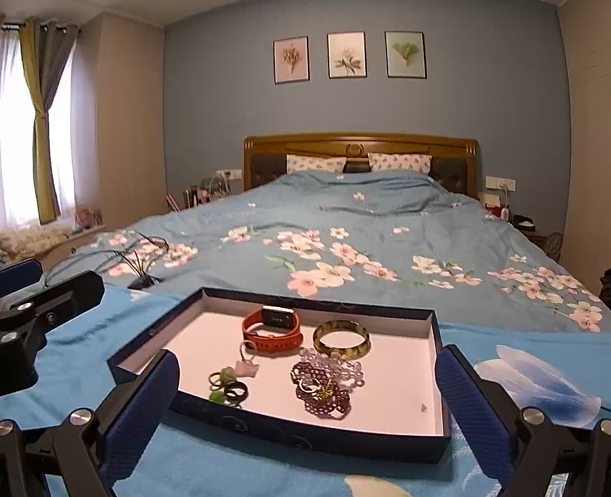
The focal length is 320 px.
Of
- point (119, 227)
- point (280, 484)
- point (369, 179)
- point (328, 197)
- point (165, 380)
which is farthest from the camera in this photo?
point (119, 227)

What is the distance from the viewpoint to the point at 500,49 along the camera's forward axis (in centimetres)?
170.2

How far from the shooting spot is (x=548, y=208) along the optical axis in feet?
6.339

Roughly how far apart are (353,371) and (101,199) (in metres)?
2.617

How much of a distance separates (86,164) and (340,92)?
214.0 centimetres

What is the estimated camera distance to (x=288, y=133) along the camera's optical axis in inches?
94.81

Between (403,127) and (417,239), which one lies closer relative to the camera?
(417,239)

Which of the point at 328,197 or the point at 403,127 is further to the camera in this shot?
the point at 403,127

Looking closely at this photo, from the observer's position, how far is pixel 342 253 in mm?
849

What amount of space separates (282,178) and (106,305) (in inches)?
72.33

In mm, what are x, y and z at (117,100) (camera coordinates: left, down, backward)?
(1600, -1288, -2129)

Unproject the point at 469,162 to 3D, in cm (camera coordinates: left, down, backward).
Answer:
(-116.7, -62.7, -198.4)

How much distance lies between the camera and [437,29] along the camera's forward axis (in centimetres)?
181.8

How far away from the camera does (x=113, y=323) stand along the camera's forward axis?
0.359 m

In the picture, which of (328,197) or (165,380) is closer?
(165,380)

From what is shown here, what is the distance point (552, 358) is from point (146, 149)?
3088 millimetres

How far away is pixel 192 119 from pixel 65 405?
113.39 inches

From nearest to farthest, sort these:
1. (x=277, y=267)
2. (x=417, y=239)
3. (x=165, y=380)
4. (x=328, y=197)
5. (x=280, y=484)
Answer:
(x=165, y=380) < (x=280, y=484) < (x=277, y=267) < (x=417, y=239) < (x=328, y=197)

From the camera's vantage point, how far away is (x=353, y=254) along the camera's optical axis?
2.835ft

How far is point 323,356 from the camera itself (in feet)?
0.971

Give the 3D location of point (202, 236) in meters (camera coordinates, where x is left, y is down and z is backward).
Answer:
(0.379, -0.047, -1.120)

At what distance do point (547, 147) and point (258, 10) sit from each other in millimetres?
2615

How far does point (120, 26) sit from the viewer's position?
1900mm
